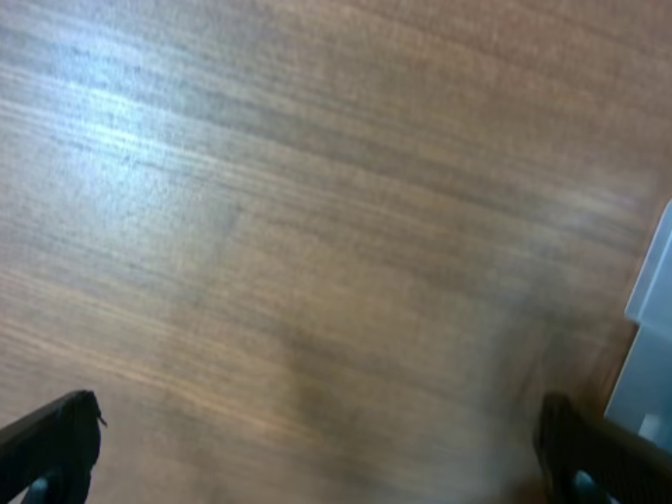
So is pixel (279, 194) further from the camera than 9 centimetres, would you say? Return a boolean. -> true
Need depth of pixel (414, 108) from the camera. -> 21.2 centimetres
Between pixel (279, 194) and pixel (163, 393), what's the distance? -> 11.0 centimetres
